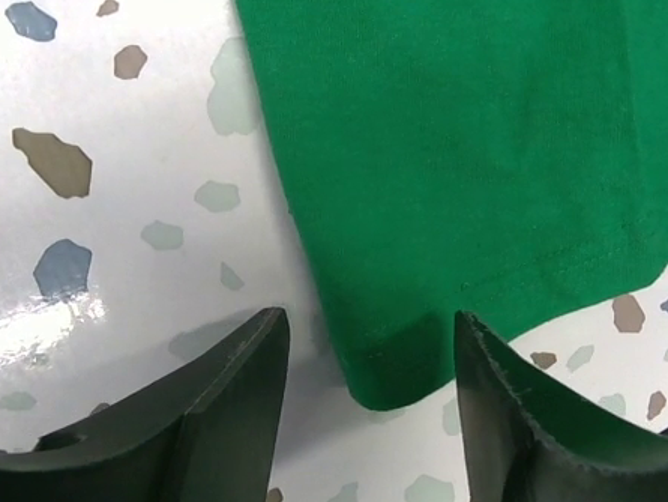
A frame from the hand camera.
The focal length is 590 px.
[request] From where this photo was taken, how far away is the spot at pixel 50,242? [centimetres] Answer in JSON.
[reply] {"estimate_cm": 14.3}
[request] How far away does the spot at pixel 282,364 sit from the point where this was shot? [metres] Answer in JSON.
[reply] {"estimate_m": 0.136}
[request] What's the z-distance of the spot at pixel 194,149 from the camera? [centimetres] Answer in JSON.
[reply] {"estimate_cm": 14.7}
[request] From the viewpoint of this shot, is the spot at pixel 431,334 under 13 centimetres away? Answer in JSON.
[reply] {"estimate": false}
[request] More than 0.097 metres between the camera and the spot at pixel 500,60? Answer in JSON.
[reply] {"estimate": true}
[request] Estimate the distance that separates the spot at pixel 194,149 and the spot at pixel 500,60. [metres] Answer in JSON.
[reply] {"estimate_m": 0.086}
